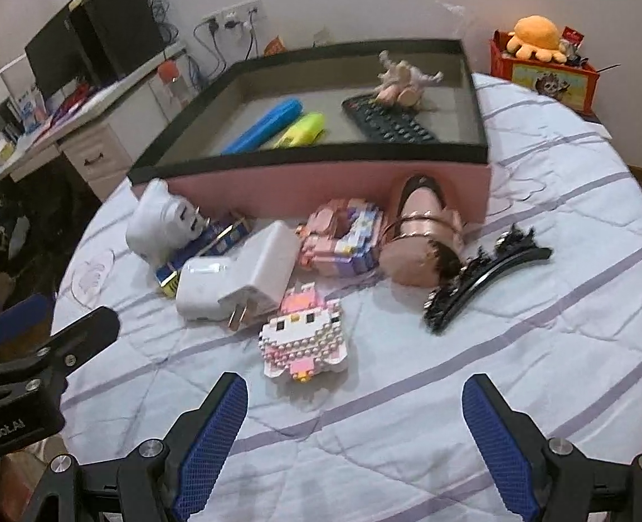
pixel [108, 400] z distance from camera (centimetres): 19
pixel [589, 45] depth value (centimetres): 74
depth at pixel [505, 227] (centimetres): 20
pixel [482, 231] compared to pixel [411, 17], nearer: pixel [482, 231]
d(pixel [611, 404], pixel [482, 231]) (centimetres): 13
distance between pixel [589, 45] and pixel [505, 227] (centimetres): 121
